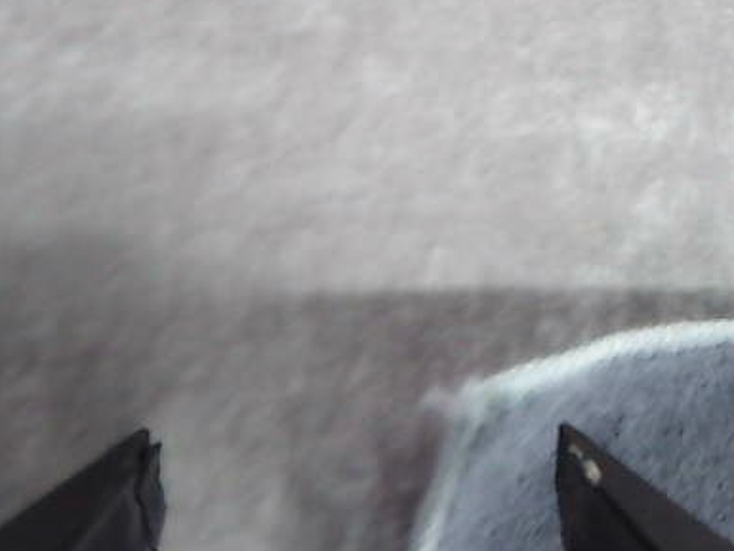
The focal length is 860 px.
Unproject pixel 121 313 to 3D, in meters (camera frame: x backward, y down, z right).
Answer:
(-0.129, 0.006, -0.037)

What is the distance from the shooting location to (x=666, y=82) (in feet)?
0.651

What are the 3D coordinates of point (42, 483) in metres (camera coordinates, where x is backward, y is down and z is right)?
(-0.122, 0.029, -0.045)

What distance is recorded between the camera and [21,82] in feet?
0.409

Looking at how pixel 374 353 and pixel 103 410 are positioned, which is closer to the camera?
pixel 103 410

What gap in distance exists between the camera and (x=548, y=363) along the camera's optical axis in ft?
0.565

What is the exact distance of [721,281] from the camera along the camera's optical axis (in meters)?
0.202

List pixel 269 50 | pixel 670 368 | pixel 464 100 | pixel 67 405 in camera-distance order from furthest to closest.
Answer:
1. pixel 670 368
2. pixel 464 100
3. pixel 269 50
4. pixel 67 405

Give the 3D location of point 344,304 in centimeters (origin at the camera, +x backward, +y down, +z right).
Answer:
(-14.9, 0.5, -0.4)

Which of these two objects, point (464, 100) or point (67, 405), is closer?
point (67, 405)

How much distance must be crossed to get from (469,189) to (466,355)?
3.2 cm

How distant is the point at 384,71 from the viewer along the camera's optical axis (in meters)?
0.158

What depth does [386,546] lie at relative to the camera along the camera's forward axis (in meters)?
0.150

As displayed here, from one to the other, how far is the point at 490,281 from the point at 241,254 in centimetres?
5.2

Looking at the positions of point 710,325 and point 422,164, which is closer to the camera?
point 422,164

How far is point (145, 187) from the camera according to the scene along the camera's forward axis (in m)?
0.133

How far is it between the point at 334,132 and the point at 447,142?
0.025 metres

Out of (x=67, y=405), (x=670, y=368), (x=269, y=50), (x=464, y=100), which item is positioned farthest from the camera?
(x=670, y=368)

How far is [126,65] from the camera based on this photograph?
0.133 meters

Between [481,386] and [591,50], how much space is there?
0.078 meters

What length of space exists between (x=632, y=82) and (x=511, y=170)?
0.043 meters

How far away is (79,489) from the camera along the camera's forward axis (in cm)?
10.5
